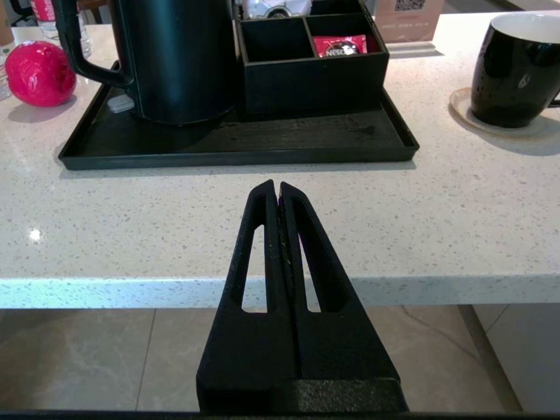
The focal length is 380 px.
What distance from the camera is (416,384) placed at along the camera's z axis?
1.074m

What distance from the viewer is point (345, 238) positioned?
31.9 centimetres

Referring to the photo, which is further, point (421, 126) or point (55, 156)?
point (421, 126)

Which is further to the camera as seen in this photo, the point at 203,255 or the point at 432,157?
the point at 432,157

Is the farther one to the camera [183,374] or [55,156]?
[183,374]

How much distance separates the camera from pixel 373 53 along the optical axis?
1.420 feet

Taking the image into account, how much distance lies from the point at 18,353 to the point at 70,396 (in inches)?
9.29

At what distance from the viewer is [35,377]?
1.023 meters

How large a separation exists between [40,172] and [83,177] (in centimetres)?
4.8

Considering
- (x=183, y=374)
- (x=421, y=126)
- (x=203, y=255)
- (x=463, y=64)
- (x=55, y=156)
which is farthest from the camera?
(x=183, y=374)

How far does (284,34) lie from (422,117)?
7.63 inches

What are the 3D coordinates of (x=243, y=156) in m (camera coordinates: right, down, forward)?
(-0.037, -0.053, 0.375)

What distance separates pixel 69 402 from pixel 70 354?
0.461 feet

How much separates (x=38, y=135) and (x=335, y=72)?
34.9 centimetres

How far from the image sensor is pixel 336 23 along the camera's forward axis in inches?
18.85

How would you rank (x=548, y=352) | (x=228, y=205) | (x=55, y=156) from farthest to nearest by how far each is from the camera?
1. (x=548, y=352)
2. (x=55, y=156)
3. (x=228, y=205)

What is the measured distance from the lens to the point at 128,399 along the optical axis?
0.998 metres

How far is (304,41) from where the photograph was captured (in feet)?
1.541

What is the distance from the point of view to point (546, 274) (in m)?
0.299

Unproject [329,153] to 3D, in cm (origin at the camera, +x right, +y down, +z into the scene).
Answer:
(4.7, -5.5, 37.8)

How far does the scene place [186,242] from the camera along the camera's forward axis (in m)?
0.308

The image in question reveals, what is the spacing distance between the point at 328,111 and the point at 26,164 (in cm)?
34.2

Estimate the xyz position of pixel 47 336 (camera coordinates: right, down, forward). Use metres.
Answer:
(-0.725, 0.396, 1.105)
